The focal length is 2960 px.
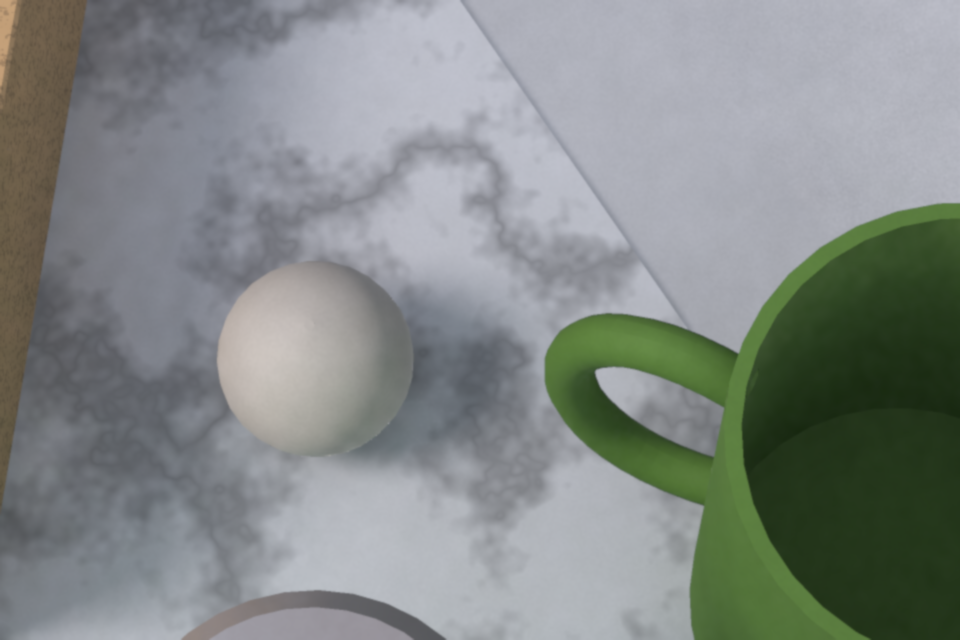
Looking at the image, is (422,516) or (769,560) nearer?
(769,560)

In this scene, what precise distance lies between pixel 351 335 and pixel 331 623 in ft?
0.381

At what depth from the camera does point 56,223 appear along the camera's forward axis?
2.106ft

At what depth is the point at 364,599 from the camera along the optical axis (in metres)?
0.490

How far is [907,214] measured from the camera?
0.523 meters

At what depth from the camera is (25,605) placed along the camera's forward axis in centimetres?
61.2

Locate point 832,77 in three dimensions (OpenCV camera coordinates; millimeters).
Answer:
(78, -53, 653)

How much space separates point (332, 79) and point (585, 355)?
13.7cm

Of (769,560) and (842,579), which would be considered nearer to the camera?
(769,560)

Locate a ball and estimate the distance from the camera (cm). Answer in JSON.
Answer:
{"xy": [315, 358], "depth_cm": 58.9}

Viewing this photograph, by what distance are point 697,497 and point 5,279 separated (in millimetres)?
147

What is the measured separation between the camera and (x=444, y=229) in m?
0.640

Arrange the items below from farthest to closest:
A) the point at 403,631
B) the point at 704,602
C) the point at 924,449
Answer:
1. the point at 924,449
2. the point at 704,602
3. the point at 403,631

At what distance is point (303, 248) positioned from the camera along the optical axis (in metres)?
0.639

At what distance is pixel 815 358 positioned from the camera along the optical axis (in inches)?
22.56

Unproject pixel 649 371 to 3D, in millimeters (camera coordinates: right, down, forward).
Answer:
(31, 9, 533)

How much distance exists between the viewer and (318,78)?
653 millimetres

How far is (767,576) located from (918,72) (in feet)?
0.608
